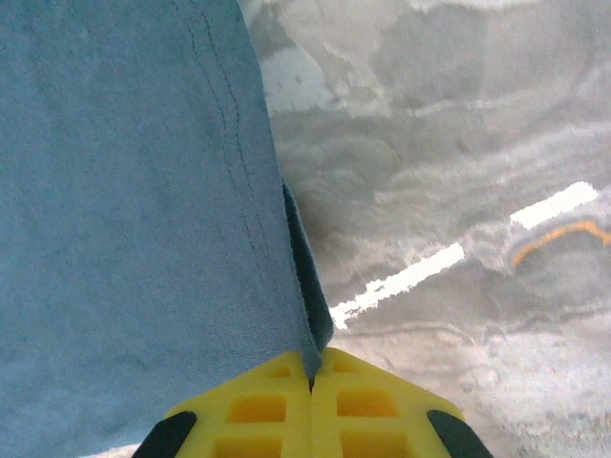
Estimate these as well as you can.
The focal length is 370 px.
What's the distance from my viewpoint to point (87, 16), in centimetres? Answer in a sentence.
The range from the camera to point (87, 16) is 13.2 centimetres.
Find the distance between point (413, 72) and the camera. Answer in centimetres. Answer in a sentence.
Point (413, 72) sits 11.1 centimetres from the camera.
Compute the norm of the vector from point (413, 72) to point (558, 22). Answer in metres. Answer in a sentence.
The vector from point (413, 72) to point (558, 22) has a length of 0.038 metres.
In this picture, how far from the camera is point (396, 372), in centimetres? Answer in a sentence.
The camera is separated from point (396, 372) by 15.9 centimetres.
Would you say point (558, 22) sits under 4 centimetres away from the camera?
No.
